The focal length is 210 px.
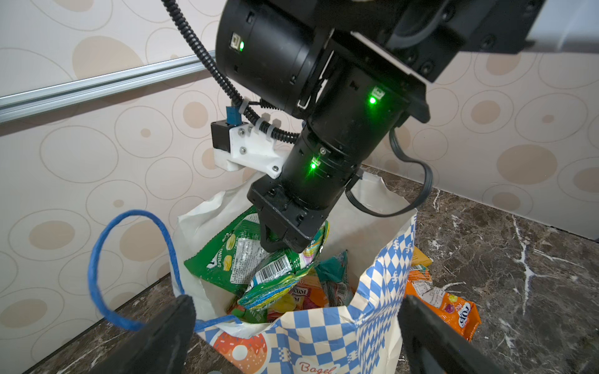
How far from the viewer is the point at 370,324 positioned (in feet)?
0.717

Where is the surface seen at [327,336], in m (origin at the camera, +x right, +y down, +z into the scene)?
(0.023, 0.107, 0.160)

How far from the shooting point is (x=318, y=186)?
167mm

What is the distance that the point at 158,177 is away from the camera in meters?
0.496

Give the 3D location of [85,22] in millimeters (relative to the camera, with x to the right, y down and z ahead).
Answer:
(-349, -253, 344)

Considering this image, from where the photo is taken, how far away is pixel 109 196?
1.459 ft

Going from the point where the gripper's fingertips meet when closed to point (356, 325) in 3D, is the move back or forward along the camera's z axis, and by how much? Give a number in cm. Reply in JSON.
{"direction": "forward", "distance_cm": 6.4}

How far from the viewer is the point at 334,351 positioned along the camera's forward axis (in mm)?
165

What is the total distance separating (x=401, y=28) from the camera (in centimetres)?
9.8

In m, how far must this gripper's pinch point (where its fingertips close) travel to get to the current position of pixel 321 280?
0.318

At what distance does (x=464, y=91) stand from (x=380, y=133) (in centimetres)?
60.7

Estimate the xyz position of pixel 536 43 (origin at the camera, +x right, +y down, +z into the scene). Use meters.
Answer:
(0.115, -0.064, 0.100)

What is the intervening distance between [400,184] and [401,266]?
1.676ft

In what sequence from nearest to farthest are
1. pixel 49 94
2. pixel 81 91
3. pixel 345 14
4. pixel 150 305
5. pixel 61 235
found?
pixel 345 14 < pixel 49 94 < pixel 81 91 < pixel 61 235 < pixel 150 305

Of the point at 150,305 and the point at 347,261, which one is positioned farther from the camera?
the point at 150,305

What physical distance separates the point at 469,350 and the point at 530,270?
563mm

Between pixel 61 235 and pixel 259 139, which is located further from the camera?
pixel 61 235

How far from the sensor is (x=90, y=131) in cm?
39.2

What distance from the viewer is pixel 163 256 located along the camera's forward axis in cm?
56.1

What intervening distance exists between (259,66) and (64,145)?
467 millimetres

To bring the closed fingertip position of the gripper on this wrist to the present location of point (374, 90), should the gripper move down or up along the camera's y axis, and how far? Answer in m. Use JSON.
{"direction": "up", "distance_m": 0.104}

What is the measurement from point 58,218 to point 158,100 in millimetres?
286

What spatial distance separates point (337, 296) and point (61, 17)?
0.612 metres

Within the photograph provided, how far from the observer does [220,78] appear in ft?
0.556

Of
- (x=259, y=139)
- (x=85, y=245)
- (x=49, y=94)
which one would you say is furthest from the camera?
(x=85, y=245)

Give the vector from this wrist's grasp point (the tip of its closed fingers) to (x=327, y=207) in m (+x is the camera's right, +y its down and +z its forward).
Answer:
(0.028, -0.033, 0.095)

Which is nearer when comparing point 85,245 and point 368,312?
point 368,312
